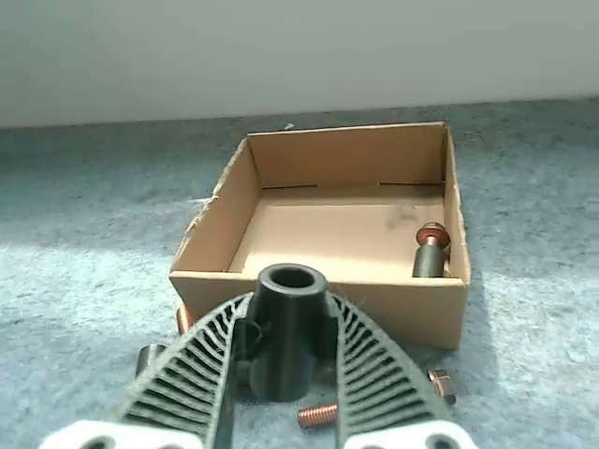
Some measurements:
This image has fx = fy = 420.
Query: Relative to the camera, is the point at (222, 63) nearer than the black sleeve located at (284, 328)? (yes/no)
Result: No.
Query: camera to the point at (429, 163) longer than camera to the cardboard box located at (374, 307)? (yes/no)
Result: Yes.
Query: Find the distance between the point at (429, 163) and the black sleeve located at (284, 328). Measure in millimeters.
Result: 242 mm.
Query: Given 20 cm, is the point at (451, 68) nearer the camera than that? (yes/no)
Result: No.
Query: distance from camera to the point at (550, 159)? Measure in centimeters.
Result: 33.0 cm.
